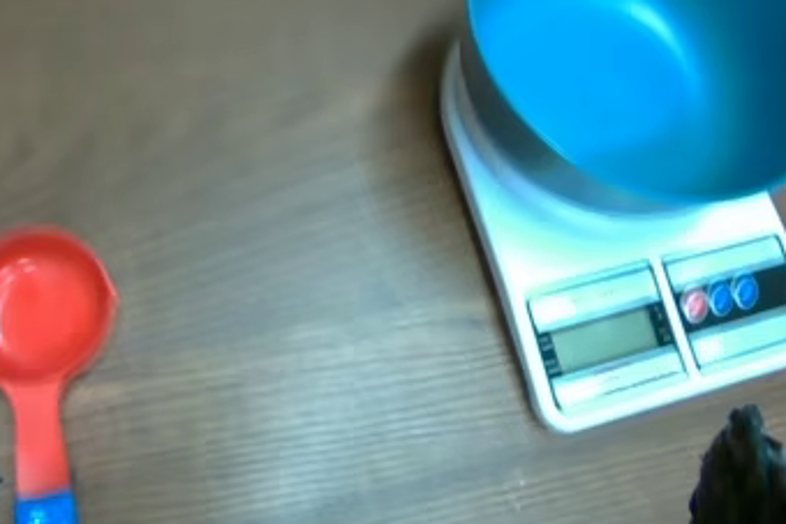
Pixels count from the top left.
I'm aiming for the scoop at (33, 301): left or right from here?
left
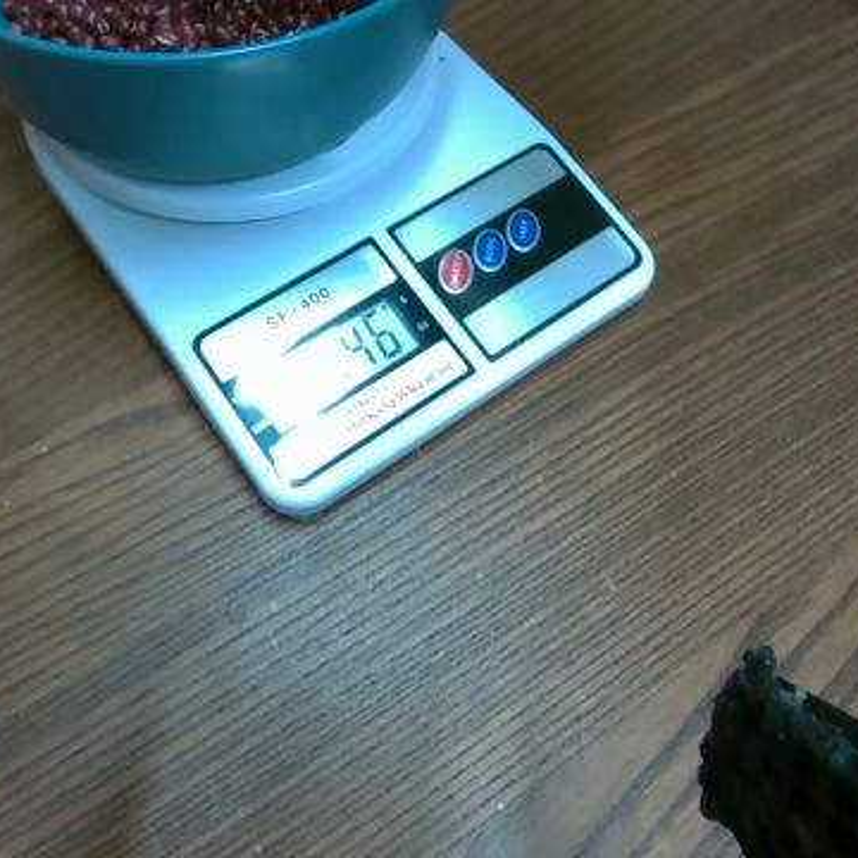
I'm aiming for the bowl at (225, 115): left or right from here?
left
